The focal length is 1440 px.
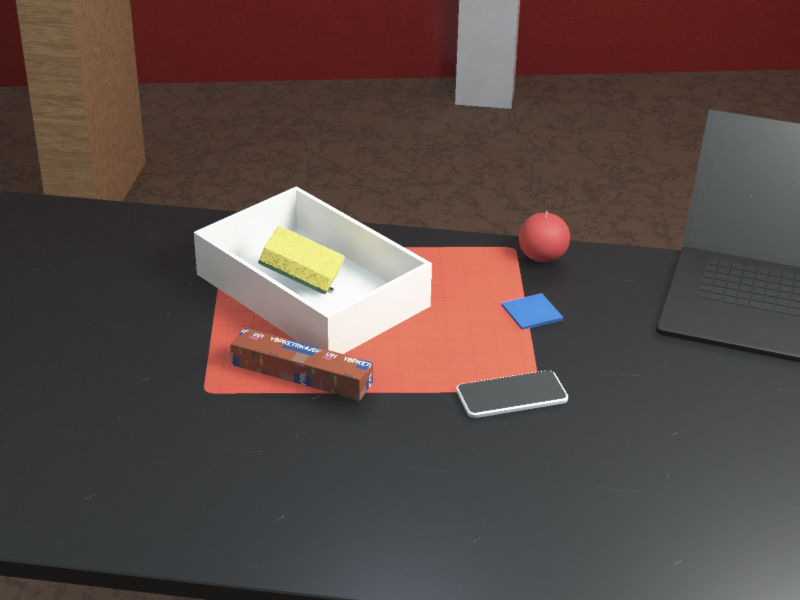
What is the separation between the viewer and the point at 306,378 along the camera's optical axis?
1.947 meters

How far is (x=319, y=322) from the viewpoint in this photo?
1.979m

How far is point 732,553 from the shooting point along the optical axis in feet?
5.591

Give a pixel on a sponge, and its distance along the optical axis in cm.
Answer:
(301,259), 211.2 cm

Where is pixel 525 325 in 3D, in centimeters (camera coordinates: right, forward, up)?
(18.1, 207.1, -3.7)

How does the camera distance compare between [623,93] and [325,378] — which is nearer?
[325,378]

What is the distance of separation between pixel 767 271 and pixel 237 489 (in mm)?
903

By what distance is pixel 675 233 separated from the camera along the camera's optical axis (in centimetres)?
385.2

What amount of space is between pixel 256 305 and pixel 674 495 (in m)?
0.668

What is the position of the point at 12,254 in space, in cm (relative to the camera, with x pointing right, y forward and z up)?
(-59.8, 221.8, 7.0)

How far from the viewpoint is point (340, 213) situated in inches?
86.06

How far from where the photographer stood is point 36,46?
11.438ft

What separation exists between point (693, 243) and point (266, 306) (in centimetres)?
67.9

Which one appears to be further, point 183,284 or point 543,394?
point 183,284

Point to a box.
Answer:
(302, 363)

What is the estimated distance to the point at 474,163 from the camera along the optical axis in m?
4.153

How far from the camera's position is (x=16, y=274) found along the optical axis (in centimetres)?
217.3

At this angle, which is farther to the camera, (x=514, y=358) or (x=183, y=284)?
(x=183, y=284)

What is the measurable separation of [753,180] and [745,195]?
0.026 m
